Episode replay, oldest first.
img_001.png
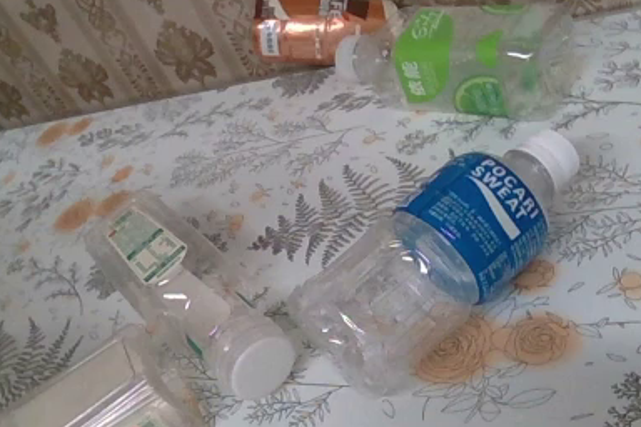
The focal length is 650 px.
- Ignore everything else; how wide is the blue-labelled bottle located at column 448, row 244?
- 59 millimeters.
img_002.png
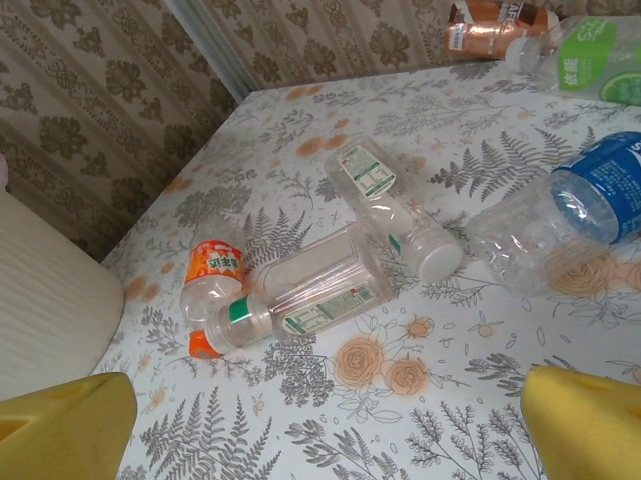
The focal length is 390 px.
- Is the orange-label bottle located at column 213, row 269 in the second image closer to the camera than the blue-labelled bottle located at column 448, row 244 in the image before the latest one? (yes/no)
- No.
